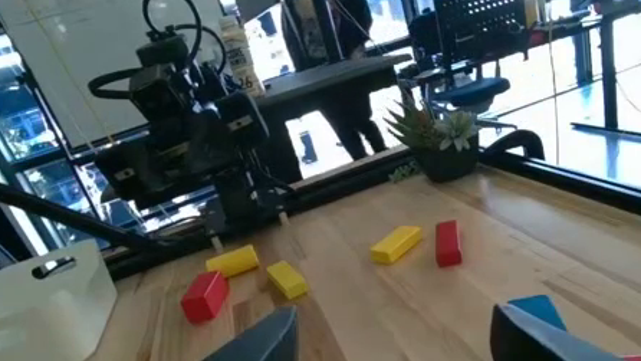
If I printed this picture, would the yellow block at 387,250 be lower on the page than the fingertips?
no
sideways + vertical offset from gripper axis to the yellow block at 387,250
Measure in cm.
2.3 centimetres to the right; 13.0 centimetres down
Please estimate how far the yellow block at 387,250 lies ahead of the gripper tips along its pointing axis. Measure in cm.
approx. 38.0 centimetres
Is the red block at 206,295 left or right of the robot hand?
left
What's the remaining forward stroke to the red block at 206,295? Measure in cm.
approx. 35.1 centimetres
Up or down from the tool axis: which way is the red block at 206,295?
down
